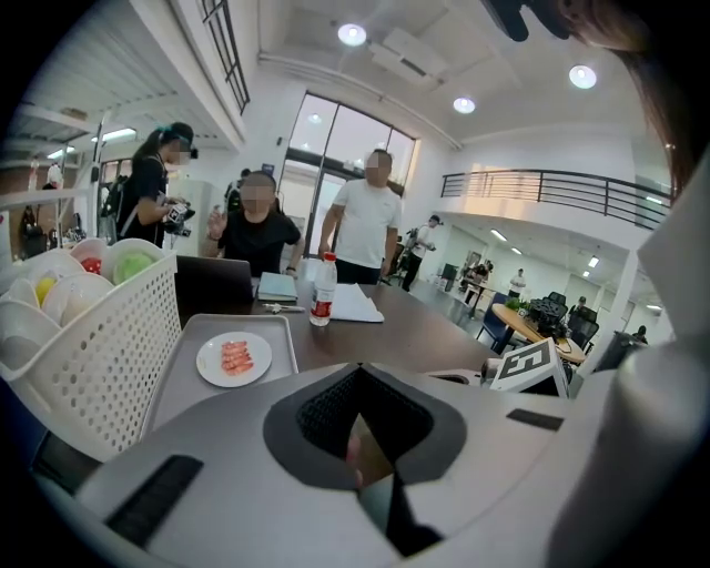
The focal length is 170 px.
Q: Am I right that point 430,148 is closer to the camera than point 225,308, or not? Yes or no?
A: no
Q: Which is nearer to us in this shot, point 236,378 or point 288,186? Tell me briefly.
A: Point 236,378 is nearer.
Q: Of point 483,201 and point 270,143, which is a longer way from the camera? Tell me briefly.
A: I think point 483,201.
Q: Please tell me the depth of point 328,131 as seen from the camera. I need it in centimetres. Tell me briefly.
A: Around 330 centimeters.
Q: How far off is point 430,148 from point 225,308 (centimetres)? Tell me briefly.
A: Just about 610 centimeters.
